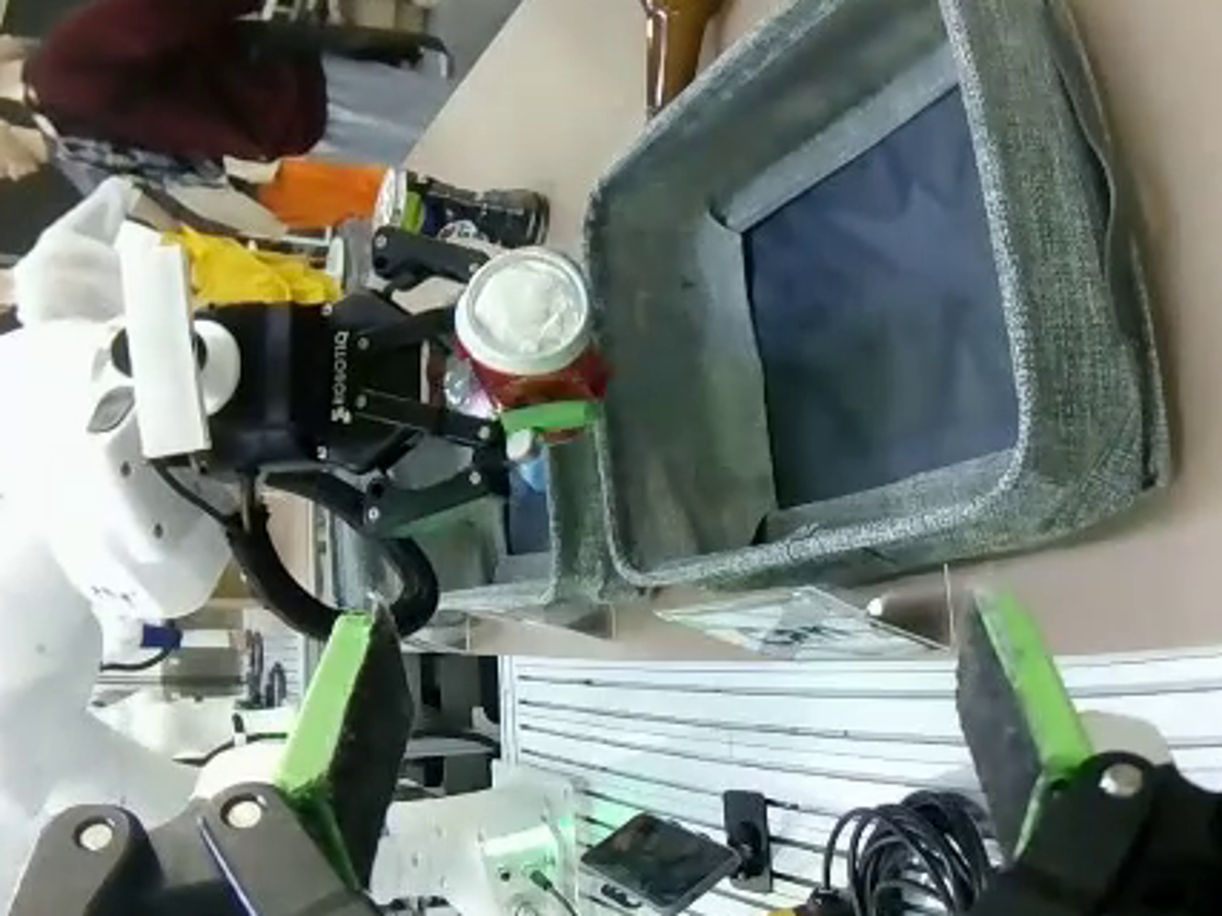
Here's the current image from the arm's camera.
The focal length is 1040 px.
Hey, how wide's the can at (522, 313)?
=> Best guess: 4.7 cm.
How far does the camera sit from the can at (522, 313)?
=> 36.9 cm, roughly.
